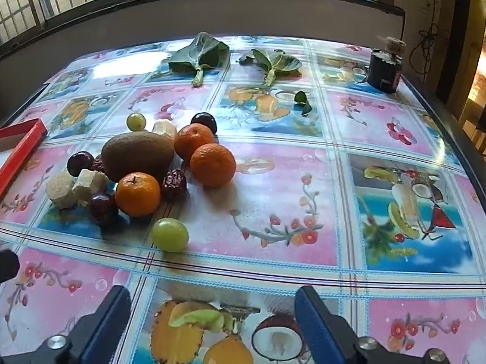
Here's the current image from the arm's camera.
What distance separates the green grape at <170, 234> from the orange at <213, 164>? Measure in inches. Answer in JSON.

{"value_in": 2.6}

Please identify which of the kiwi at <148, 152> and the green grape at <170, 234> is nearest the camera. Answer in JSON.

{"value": "green grape"}

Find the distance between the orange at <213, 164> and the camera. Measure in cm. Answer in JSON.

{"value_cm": 20.2}

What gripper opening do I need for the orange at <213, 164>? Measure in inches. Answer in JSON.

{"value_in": 1.4}

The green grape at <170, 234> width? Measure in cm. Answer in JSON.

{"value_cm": 2.7}

